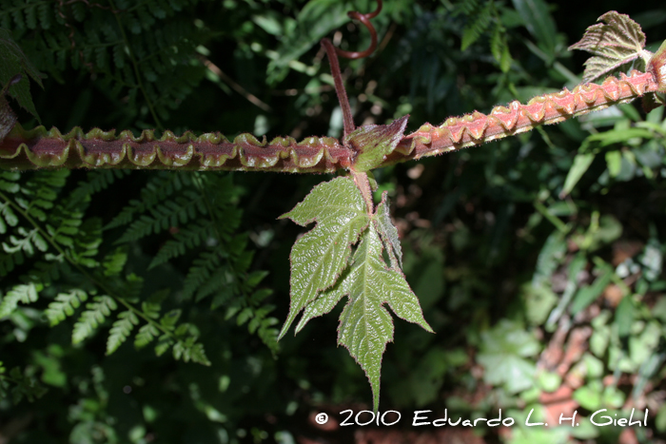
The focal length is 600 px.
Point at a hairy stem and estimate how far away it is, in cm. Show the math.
Pixel: (521, 116)
Opposite edges: (382, 164), (655, 80)
Size in the image = sqrt((655 - 382)^2 + (164 - 80)^2) = 286 px
True size: about 7.4 cm
Distance from the camera = focal length * true size / size in the image = 600 * 7.4 / 286 = 15.5 cm
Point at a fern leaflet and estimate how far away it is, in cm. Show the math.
Pixel: (92, 318)
Opposite edges: (72, 342), (110, 298)
Size in the image = sqrt((110 - 72)^2 + (342 - 298)^2) = 58 px
True size: about 2.2 cm
Distance from the camera = focal length * true size / size in the image = 600 * 2.2 / 58 = 22.8 cm
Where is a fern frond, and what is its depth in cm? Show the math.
Pixel: (166, 216)
Opposite edges: (117, 241), (203, 199)
Size in the image = sqrt((203 - 117)^2 + (241 - 199)^2) = 96 px
True size: about 3.5 cm
Distance from the camera = focal length * true size / size in the image = 600 * 3.5 / 96 = 21.9 cm
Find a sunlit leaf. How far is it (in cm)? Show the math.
Pixel: (611, 45)
Opposite edges: (583, 73), (637, 24)
Size in the image = sqrt((637 - 583)^2 + (73 - 24)^2) = 73 px
True size: about 2.1 cm
Distance from the camera = focal length * true size / size in the image = 600 * 2.1 / 73 = 17.3 cm
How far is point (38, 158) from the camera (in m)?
0.138
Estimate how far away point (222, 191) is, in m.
0.225
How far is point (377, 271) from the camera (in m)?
0.158
